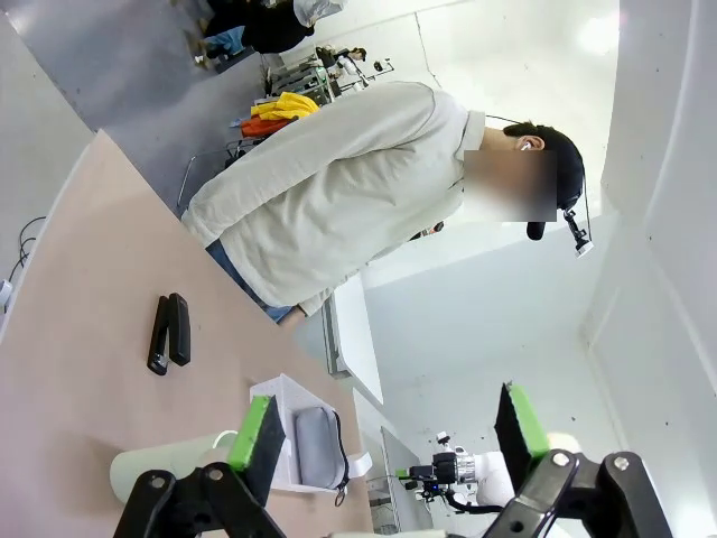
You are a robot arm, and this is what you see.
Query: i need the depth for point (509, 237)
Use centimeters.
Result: Approx. 249.8 cm
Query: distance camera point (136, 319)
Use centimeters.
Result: Approx. 49.2 cm
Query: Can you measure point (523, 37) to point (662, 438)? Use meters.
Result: Approx. 3.633 m
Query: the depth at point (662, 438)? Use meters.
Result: Approx. 2.011 m
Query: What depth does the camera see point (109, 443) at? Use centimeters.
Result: Approx. 37.0 cm
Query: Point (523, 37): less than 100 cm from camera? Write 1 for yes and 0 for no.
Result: 0
